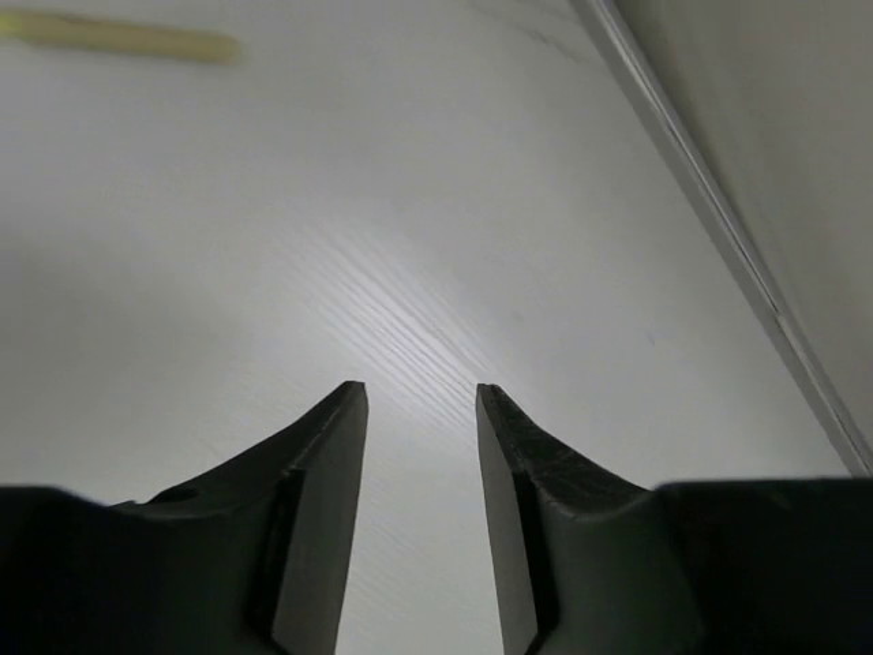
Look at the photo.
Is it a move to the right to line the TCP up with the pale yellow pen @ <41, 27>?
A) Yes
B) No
B
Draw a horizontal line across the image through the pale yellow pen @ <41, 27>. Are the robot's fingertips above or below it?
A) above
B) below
B
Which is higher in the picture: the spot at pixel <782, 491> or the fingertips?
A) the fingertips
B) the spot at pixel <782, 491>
A
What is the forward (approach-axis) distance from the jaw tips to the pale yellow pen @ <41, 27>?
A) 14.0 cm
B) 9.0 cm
A
